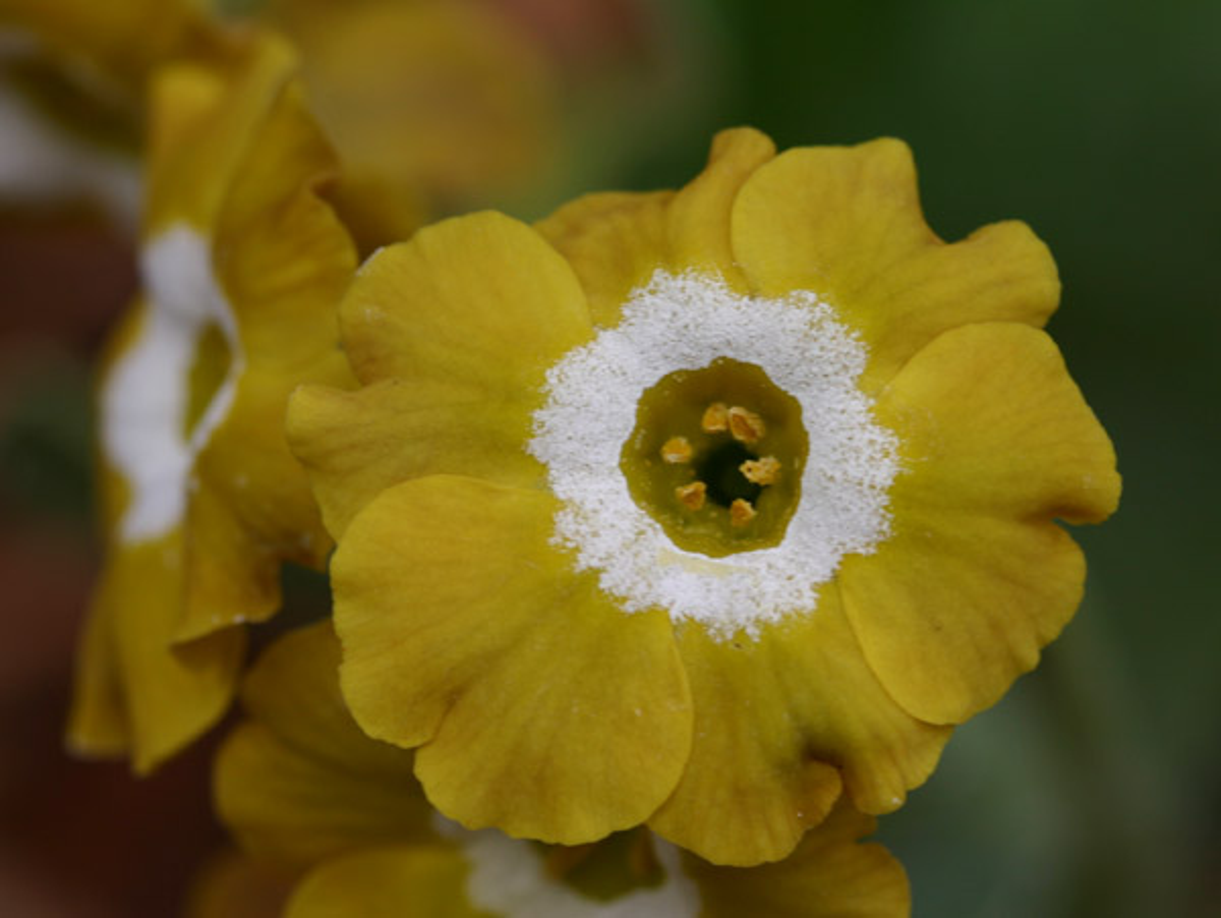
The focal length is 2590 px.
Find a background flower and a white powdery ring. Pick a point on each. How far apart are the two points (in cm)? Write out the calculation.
Background flower: pixel (208, 399), depth ≈ 9.5 cm
White powdery ring: pixel (611, 422), depth ≈ 8.0 cm
Gap in the image plane ≈ 1.5 cm
Depth gap = 9.5 - 8.0 = 1.5 cm
Total distance = √(gap in the image plane² + depth gap²) = √(1.5² + 1.5²) = 2.1 cm
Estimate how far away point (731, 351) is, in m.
0.081
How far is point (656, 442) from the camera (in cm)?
8.2
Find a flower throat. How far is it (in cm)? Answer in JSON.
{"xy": [717, 459], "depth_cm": 8.3}
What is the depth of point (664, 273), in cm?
8.0
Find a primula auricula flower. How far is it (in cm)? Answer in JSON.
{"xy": [699, 497], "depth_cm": 8.1}
